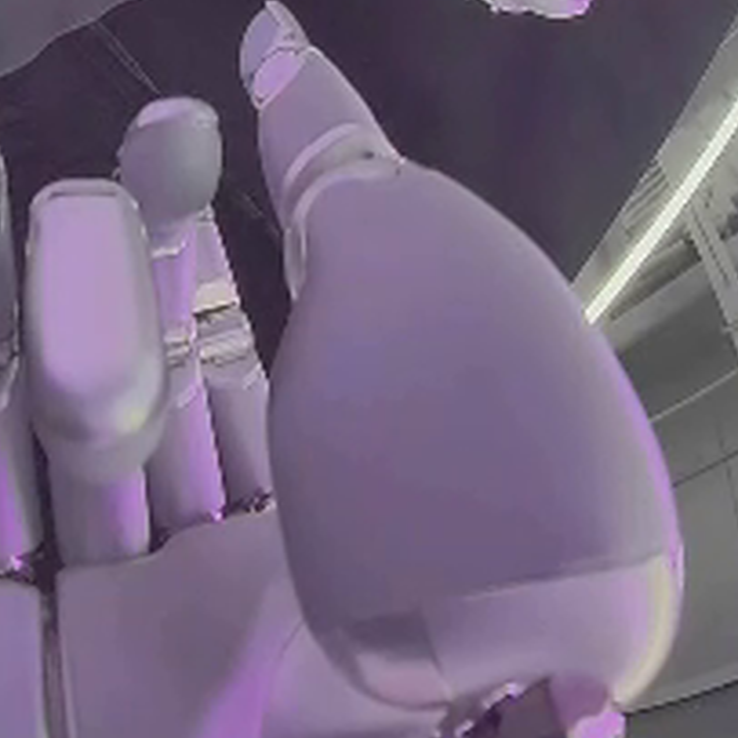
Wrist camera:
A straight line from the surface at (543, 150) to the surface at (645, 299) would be 1630 mm long.
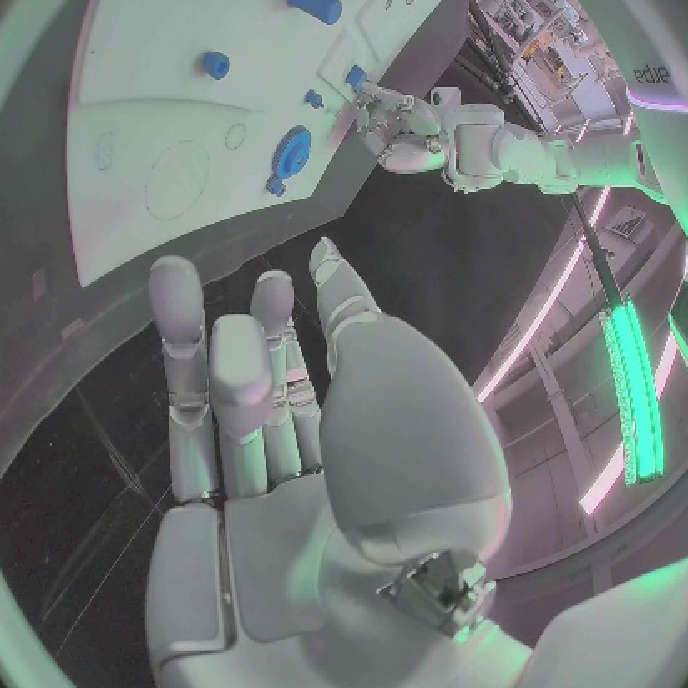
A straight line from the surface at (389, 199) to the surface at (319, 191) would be 677 mm long.
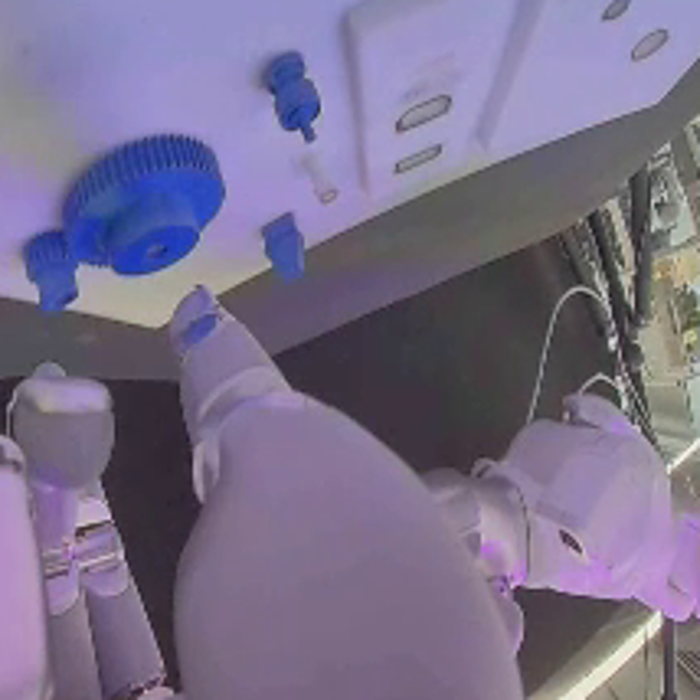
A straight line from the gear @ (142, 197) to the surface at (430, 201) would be 224 mm long.
